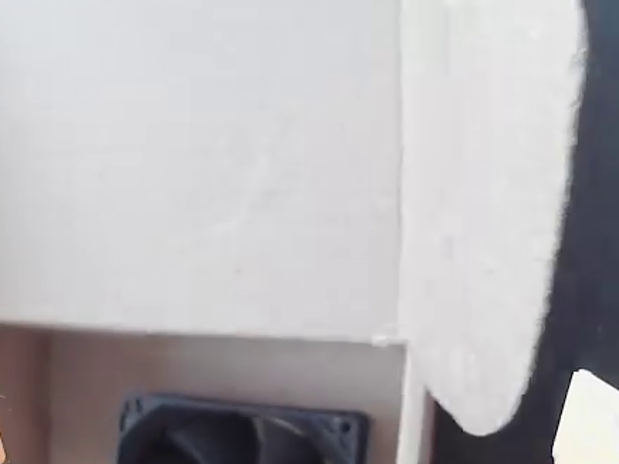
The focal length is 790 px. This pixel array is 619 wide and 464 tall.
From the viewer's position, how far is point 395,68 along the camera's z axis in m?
0.196

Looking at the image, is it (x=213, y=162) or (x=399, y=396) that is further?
(x=399, y=396)

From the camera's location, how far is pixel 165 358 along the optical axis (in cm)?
31.6

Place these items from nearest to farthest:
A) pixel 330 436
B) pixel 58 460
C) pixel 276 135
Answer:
pixel 276 135
pixel 330 436
pixel 58 460

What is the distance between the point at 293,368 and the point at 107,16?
0.523 ft

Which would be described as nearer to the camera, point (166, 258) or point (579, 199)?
point (166, 258)

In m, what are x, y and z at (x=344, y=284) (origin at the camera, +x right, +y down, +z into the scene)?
(0.009, 0.014, 0.210)

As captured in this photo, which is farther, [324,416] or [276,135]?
[324,416]

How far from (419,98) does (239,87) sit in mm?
50

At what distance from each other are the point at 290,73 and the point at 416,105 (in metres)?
0.036

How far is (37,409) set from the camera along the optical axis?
31.4cm

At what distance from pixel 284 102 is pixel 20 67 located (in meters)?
0.080

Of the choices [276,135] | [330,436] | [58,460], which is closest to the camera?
[276,135]

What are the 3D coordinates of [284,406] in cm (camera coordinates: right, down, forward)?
(-0.9, 6.4, 28.4)

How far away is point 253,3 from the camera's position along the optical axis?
199 mm

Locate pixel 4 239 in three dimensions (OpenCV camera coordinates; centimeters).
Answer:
(-9.2, 0.1, 22.3)

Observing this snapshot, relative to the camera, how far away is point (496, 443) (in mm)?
290

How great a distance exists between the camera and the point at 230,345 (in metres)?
0.311

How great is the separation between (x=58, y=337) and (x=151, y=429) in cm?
7.0

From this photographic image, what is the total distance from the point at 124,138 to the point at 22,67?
0.131 feet

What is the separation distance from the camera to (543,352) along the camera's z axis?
0.958ft

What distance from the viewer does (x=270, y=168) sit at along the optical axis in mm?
206

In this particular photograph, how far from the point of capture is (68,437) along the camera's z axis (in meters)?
0.320
